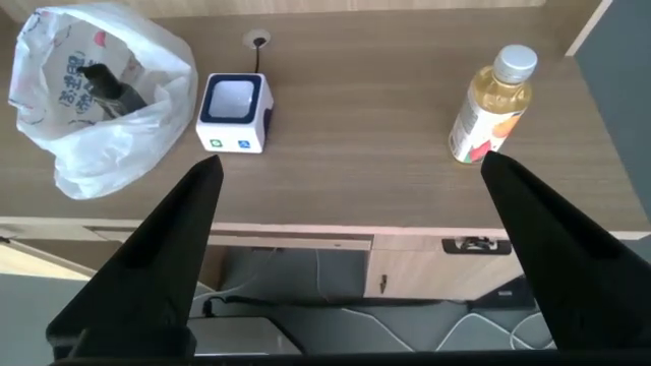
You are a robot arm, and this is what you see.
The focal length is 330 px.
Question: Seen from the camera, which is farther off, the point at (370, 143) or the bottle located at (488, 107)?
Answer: The point at (370, 143) is deeper.

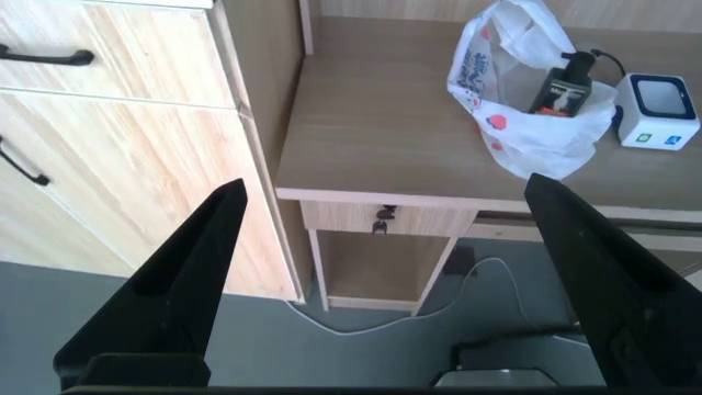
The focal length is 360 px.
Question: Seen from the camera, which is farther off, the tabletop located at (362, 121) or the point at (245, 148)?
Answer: The tabletop located at (362, 121) is deeper.

